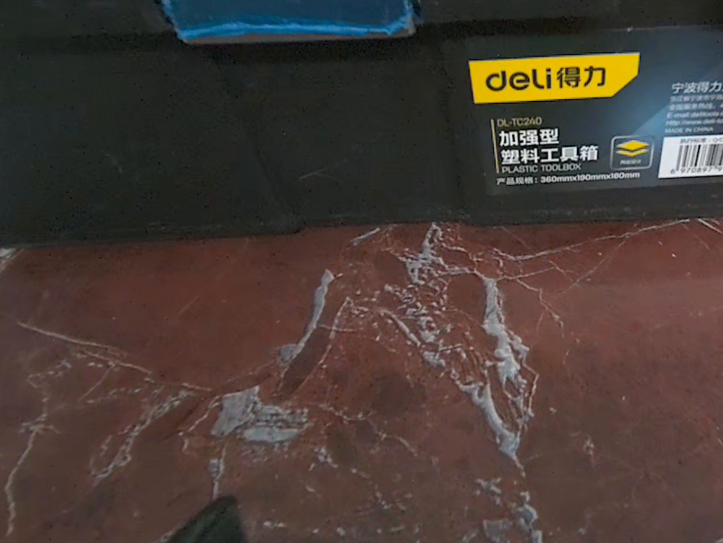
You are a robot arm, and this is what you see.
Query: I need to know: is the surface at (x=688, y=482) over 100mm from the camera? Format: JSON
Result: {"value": true}
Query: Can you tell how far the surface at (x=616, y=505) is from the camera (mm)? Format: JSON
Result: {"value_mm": 174}
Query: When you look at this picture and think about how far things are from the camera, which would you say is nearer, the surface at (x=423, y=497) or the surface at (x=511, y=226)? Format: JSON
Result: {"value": "surface at (x=423, y=497)"}
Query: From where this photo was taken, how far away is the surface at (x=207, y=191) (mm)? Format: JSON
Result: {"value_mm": 246}
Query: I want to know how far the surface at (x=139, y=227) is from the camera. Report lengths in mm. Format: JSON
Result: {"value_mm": 271}
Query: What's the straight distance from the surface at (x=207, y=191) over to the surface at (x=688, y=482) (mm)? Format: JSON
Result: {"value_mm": 192}
